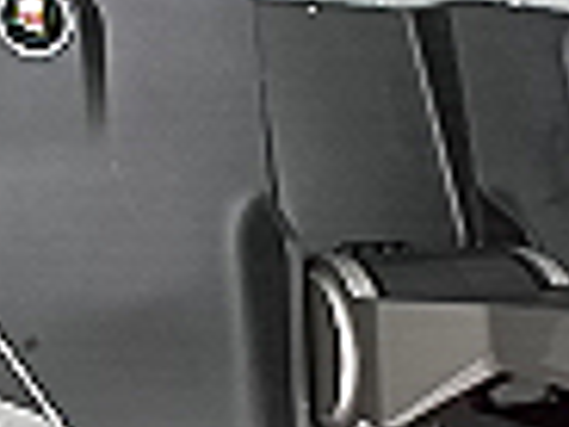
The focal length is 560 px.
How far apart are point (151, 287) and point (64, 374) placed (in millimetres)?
82

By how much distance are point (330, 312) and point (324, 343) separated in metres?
0.02

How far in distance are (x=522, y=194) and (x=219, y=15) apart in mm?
315

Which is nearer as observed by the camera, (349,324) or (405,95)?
(349,324)

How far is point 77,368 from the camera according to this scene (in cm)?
36.9

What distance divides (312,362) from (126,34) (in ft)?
0.94

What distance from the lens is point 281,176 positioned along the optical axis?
486mm

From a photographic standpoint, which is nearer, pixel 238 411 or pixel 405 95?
pixel 238 411

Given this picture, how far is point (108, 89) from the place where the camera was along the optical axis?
1.382 ft

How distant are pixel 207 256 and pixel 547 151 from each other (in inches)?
13.67

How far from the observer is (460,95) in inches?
21.47

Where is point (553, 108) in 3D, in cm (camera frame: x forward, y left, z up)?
(56.7, -25.8, 10.1)

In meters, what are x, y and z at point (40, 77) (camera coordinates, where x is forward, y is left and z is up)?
(0.404, 0.180, 0.100)

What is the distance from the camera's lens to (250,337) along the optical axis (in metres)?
0.40

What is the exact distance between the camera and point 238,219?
0.43 m

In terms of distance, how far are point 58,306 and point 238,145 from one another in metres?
0.18

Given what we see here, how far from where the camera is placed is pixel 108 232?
398mm

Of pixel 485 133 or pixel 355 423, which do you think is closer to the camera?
pixel 355 423

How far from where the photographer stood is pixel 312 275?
38.3 centimetres

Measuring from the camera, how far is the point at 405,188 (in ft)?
1.74

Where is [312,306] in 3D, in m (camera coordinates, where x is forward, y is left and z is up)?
(0.382, -0.018, -0.063)
